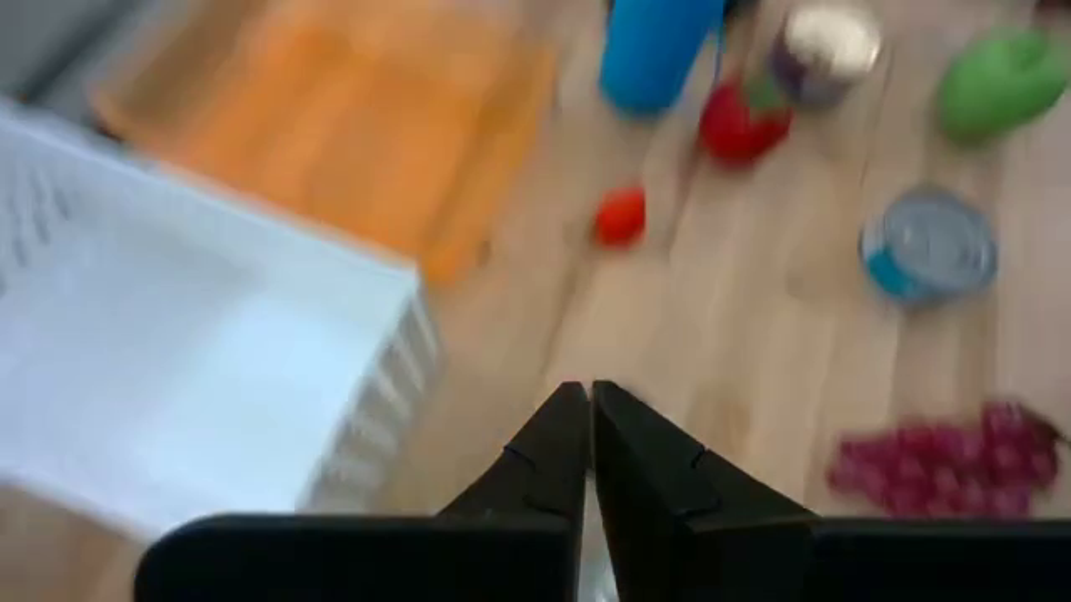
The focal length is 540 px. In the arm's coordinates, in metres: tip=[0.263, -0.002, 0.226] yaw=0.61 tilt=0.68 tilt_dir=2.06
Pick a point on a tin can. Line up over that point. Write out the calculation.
Tin can: at (927, 244)
Going straight down, the gripper lands at: (522, 461)
Error right in the picture ≈ 0.294 m
Error up in the picture ≈ 0.150 m
Picture right, in the arm's axes = (cos(yaw), sin(yaw)) = (cos(0.61), sin(0.61)) = (0.820, 0.573)
Picture up, in the arm's axes = (-sin(yaw), cos(yaw)) = (-0.573, 0.820)
Move = error right × picture right + error up × picture up = 0.294 × (0.820, 0.573) + 0.150 × (-0.573, 0.820) = (0.155, 0.291) m
New position = tip + move = (0.263, -0.002) + (0.155, 0.291) = (0.418, 0.289) m
Distance to move = √(0.155² + 0.291²) = 0.330 m
Lined up before moving (within 0.02 m)? 0.330 ≥ 0.02, so no
